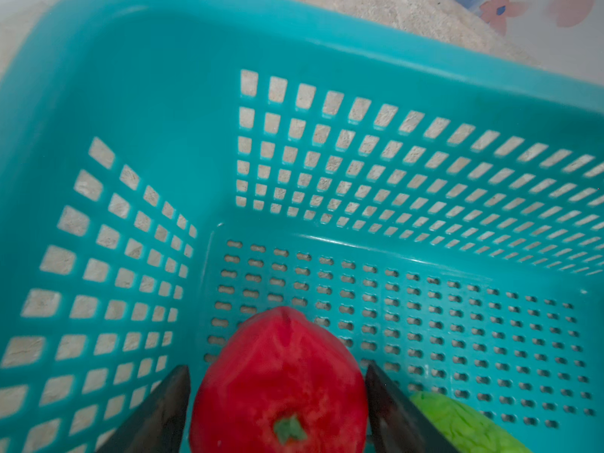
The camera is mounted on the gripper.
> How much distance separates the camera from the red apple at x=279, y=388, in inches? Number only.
3
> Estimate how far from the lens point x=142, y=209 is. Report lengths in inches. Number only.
4
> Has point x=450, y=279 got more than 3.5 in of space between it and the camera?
Yes.
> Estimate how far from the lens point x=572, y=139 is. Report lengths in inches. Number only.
4
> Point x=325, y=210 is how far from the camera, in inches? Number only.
6
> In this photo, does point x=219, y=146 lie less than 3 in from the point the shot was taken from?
No.
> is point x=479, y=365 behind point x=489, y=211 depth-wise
Yes.
